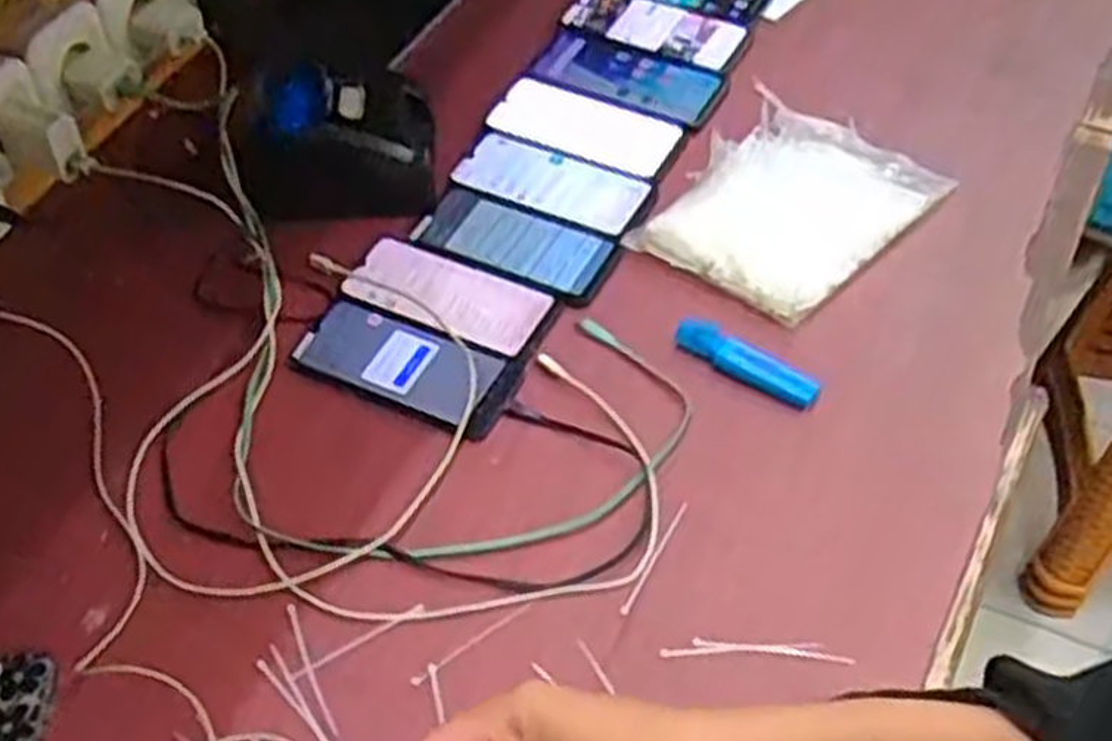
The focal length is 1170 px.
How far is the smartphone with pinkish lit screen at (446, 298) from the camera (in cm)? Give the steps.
Edges: (361, 262), (537, 330)
True size across the view: about 14.5 cm
Size in the image = sqrt((537 - 361)^2 + (330 - 262)^2) = 189 px
Depth = focal length * true size / size in the image = 1170 * 14.5 / 189 = 89.8 cm
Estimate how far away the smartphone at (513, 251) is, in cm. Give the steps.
Edges: (424, 218), (603, 280)
True size across the view: about 15.3 cm
Size in the image = sqrt((603 - 424)^2 + (280 - 218)^2) = 189 px
Depth = focal length * true size / size in the image = 1170 * 15.3 / 189 = 94.7 cm
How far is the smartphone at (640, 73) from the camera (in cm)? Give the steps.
Edges: (544, 49), (716, 107)
True size across the view: about 16.4 cm
Size in the image = sqrt((716 - 544)^2 + (107 - 49)^2) = 182 px
Depth = focal length * true size / size in the image = 1170 * 16.4 / 182 = 105.4 cm
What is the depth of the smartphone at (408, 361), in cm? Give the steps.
Edges: (312, 328), (507, 404)
True size across the view: about 15.5 cm
Size in the image = sqrt((507 - 312)^2 + (404 - 328)^2) = 209 px
Depth = focal length * true size / size in the image = 1170 * 15.5 / 209 = 86.8 cm
